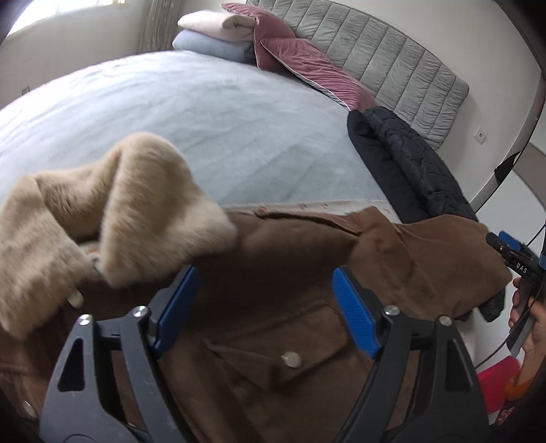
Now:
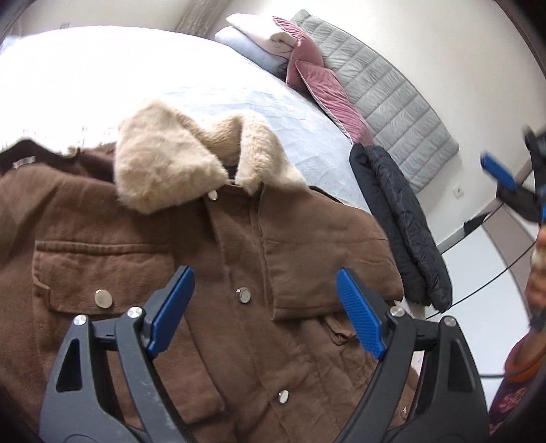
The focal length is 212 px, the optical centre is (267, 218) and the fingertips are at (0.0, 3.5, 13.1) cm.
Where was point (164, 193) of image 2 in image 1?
[19, 321]
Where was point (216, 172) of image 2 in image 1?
[59, 275]
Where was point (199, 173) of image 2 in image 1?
[39, 287]
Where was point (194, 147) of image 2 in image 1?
[43, 242]
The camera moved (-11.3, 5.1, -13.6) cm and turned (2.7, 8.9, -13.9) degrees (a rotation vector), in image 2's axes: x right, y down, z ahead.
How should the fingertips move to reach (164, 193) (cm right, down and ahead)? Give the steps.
Match in image 1: (19, 321)
Lens distortion: too large to triangulate
Estimated depth ≈ 15.6 cm
Right of the camera ≈ -8.3 cm
Down from the camera ≈ -2.0 cm
From the fingertips = (right, down, depth) − fingertips = (-8.3, -2.0, 15.6) − (0.0, 3.5, 13.1) = (-8.3, -5.5, 2.5) cm
If I closed now, would that point be between the fingertips? no
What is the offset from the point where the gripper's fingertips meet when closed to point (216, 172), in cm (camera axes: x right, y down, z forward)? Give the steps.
Match in image 1: (59, 275)
Lens distortion: too large to triangulate
Estimated depth ≈ 19.4 cm
Right of the camera ≈ -4.8 cm
Down from the camera ≈ -4.3 cm
From the fingertips = (right, down, depth) − fingertips = (-4.8, -4.3, 19.4) − (0.0, 3.5, 13.1) = (-4.8, -7.8, 6.3) cm
If I closed now, would that point be between the fingertips? no
